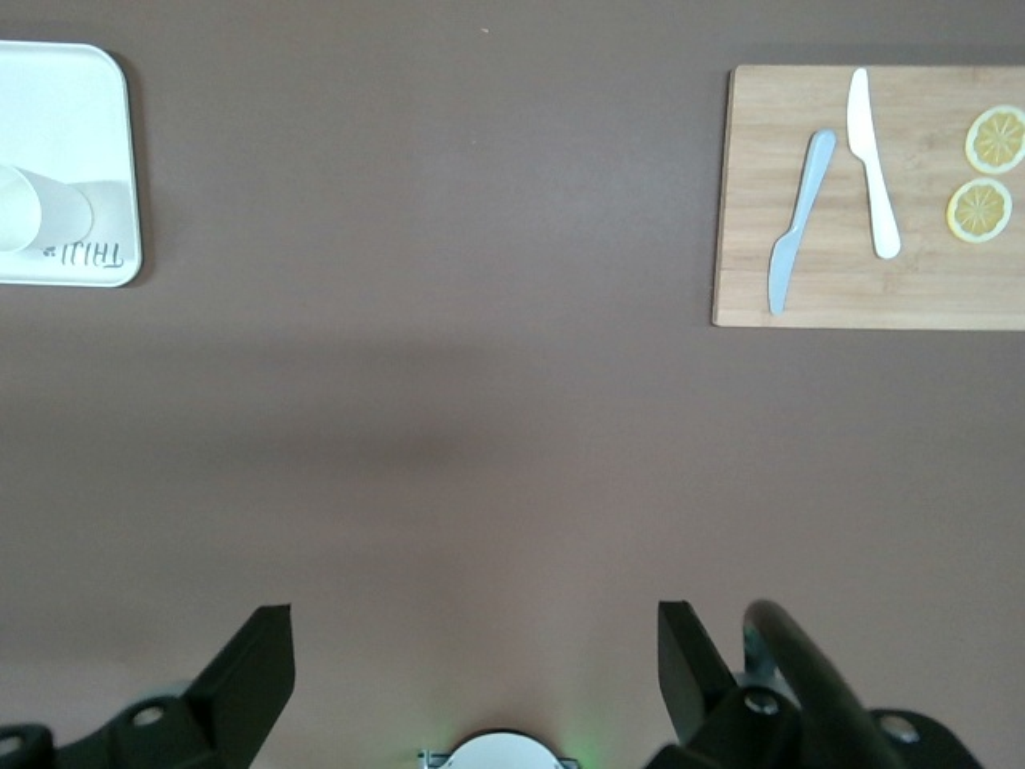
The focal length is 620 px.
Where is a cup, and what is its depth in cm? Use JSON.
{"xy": [29, 210], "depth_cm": 52.7}
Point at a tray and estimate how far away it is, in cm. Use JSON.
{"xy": [72, 112], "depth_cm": 58.4}
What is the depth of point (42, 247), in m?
0.61
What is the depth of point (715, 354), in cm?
62.8
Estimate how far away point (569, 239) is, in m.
0.61
